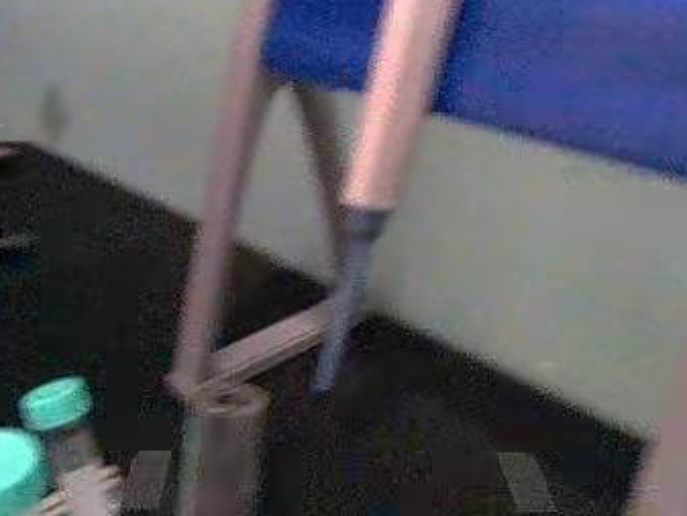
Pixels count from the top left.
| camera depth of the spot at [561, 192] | 0.484 m |
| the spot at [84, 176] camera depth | 0.849 m |
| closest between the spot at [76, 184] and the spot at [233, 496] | the spot at [233, 496] |
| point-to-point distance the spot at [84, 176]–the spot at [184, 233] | 0.192 m |
